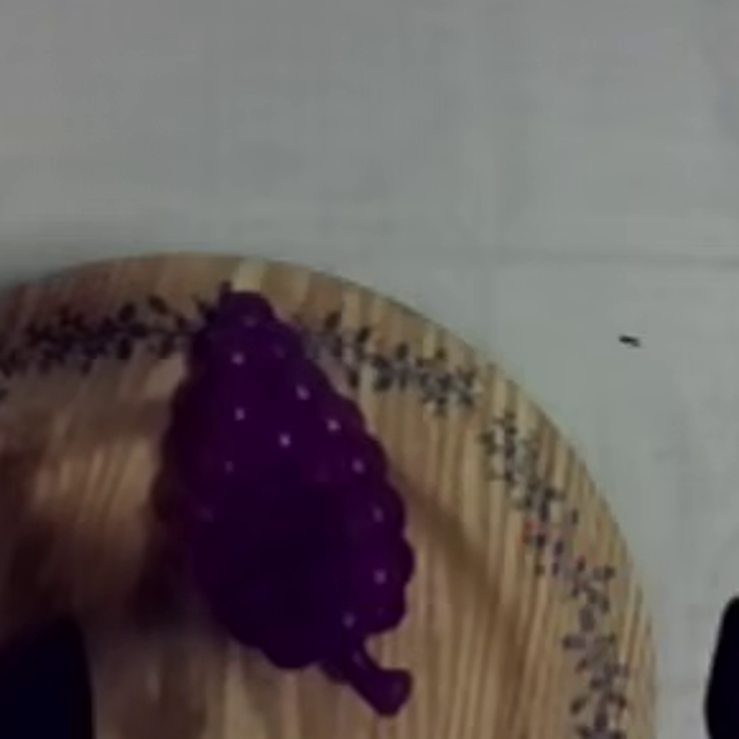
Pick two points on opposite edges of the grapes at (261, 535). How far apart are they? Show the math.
True size ≈ 8.5 cm
Opposite edges: (191, 585), (381, 452)
Size in pixels = √((381 - 191)² + (585 - 452)²) = 232 px
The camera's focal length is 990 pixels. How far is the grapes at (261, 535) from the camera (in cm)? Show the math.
Depth = focal length · true size / size in pixels = 990 · 8.5 / 232 = 36.3 cm
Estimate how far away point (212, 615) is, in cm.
35.4
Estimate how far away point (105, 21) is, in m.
0.386
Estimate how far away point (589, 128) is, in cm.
41.2
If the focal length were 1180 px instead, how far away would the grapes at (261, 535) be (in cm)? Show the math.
Depth = focal length · true size / size in pixels = 1180 · 8.5 / 232 = 43.2 cm
